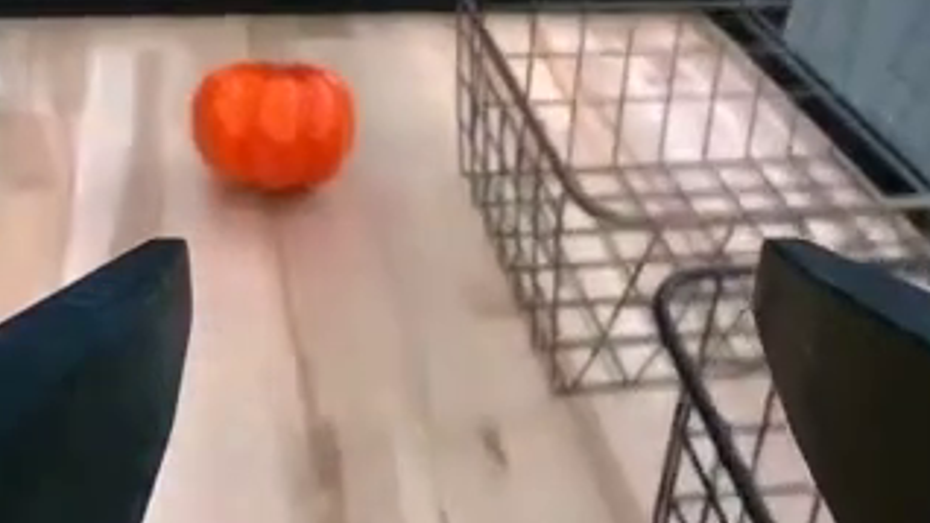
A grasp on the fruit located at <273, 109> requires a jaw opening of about 7.7 centimeters.
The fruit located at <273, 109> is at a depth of 46.0 centimeters.
